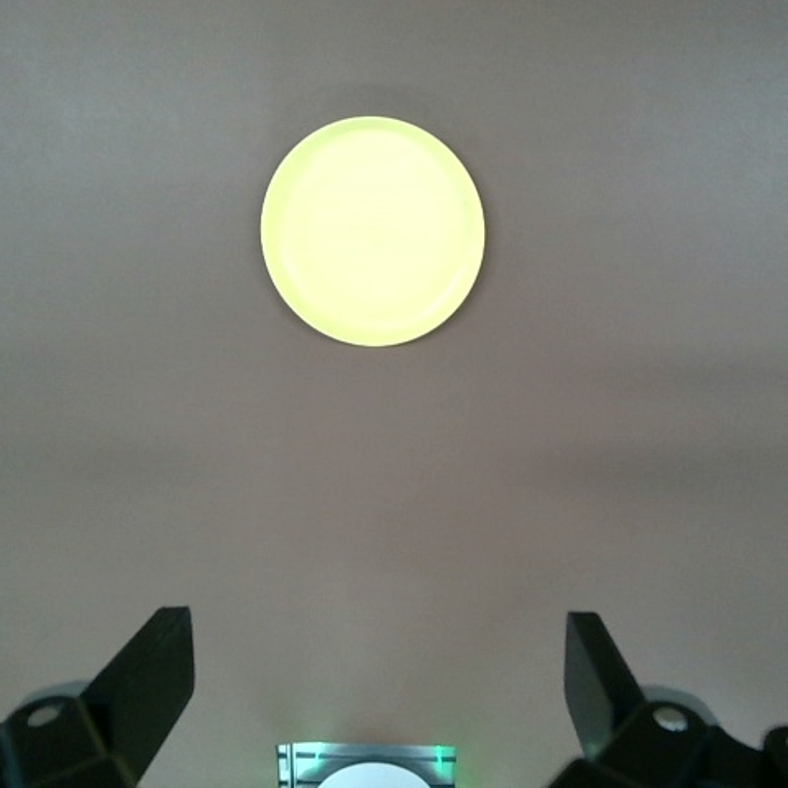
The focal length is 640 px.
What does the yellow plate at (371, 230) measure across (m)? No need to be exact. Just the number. 0.19
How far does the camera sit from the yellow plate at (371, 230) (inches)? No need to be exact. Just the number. 21
